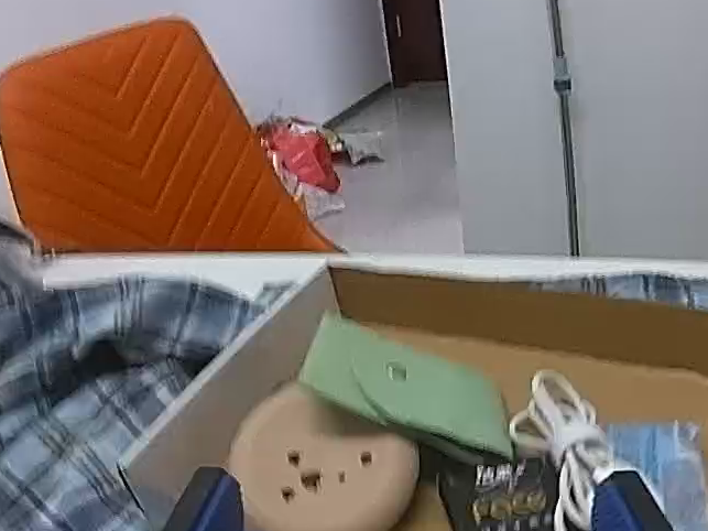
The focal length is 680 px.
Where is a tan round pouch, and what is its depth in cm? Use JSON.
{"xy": [320, 467], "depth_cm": 27.3}
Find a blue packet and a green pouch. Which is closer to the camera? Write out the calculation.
Blue packet: pixel (665, 456), depth ~ 25.2 cm
Green pouch: pixel (407, 389), depth ~ 29.2 cm
Comparison: 25.2 < 29.2
Answer: blue packet
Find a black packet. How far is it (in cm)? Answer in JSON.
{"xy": [508, 510], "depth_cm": 24.6}
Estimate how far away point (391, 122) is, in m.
3.56
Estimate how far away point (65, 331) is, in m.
0.35
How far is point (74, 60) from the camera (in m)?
0.82
